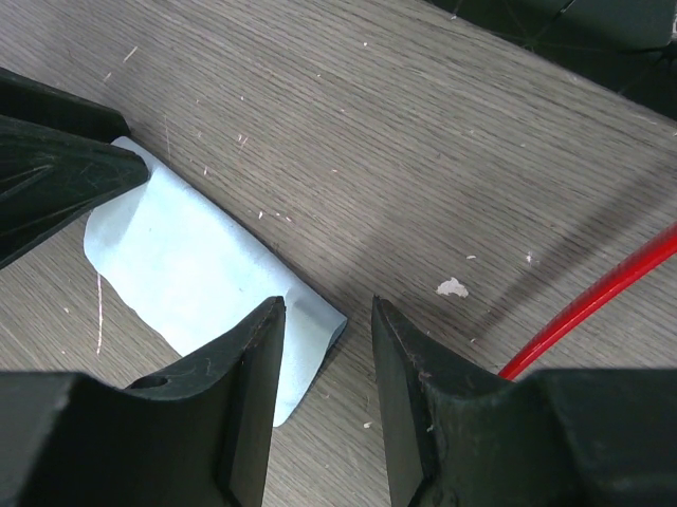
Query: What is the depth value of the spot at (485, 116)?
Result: Around 14.2 centimeters.
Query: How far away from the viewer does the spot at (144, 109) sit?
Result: Around 19.6 centimeters.
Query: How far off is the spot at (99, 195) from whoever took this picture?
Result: Around 17.3 centimeters.
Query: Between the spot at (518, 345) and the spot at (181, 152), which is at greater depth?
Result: The spot at (181, 152).
